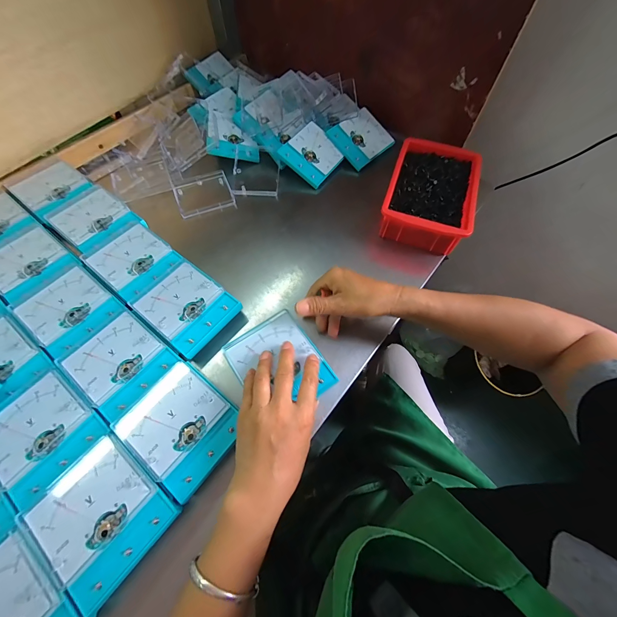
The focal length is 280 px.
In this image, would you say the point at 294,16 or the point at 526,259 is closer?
the point at 294,16

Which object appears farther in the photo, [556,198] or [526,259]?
[526,259]

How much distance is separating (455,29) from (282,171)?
33.4cm

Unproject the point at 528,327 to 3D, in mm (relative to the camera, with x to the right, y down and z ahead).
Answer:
(230, 20, 292)

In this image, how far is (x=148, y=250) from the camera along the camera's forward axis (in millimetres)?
417

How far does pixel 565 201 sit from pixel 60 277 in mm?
996

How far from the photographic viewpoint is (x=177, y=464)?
0.959 ft

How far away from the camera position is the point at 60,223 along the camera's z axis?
43.3 cm

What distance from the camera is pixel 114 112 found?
0.560 meters

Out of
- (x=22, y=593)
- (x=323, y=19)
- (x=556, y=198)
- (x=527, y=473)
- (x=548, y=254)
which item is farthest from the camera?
(x=527, y=473)

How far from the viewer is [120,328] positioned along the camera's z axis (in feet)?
1.185

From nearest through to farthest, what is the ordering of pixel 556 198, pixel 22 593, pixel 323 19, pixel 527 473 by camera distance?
pixel 22 593
pixel 323 19
pixel 556 198
pixel 527 473

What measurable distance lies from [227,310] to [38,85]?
20.42 inches

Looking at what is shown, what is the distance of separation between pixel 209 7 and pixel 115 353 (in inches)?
29.08

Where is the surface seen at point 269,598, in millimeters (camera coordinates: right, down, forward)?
(-58, 426, 410)

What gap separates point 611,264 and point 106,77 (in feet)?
4.062

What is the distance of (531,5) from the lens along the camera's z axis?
0.354 m

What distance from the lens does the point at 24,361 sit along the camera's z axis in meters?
0.342

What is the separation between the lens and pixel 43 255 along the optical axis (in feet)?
1.341

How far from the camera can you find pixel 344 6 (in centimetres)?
48.6

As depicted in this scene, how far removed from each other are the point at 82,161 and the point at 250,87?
1.207 feet

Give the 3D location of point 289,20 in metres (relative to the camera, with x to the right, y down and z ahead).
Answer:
(-0.037, -0.575, 0.559)

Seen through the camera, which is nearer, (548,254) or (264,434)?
(264,434)
